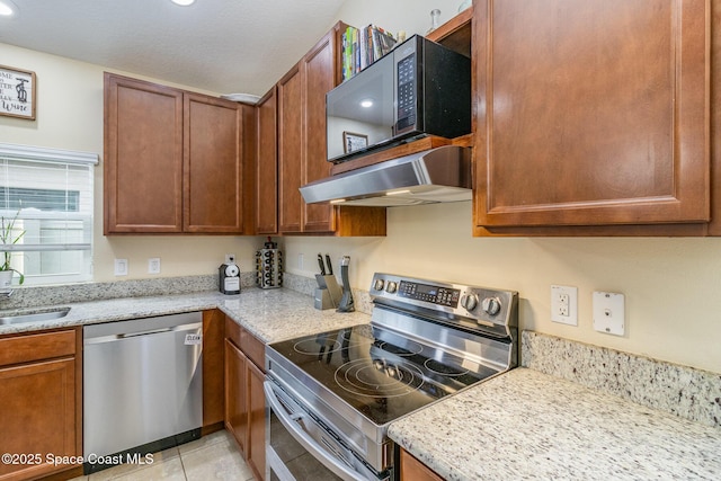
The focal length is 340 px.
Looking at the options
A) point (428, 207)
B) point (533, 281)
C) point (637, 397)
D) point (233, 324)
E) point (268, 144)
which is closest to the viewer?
point (637, 397)

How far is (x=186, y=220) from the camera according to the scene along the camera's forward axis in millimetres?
2416

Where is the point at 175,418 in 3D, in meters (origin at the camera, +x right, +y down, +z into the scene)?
(-1.16, 1.11, 2.12)

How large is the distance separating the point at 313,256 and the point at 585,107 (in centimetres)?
204

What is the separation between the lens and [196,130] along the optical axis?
2451 millimetres

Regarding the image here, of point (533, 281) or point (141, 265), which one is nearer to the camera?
point (533, 281)

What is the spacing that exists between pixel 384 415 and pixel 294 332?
79 centimetres

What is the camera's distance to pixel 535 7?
2.73 ft

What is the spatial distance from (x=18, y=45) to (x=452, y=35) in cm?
277

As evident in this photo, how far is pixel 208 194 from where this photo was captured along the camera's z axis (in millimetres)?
2514

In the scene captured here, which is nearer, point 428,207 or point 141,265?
point 428,207

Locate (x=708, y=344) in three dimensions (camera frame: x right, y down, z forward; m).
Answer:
(0.84, 0.25, 0.82)

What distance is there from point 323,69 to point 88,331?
1.91m

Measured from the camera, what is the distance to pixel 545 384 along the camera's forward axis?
40.6 inches

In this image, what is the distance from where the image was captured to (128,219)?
2.23 meters

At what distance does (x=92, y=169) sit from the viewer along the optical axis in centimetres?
243

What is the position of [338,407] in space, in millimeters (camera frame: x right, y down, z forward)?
(-63, 479, 976)

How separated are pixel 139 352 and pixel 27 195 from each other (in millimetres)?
1345

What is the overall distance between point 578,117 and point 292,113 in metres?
1.65

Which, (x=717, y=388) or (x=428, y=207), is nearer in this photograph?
(x=717, y=388)

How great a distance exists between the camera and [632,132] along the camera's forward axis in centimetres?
67

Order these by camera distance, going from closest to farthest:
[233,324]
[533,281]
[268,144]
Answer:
1. [533,281]
2. [233,324]
3. [268,144]

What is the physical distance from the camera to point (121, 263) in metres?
2.50
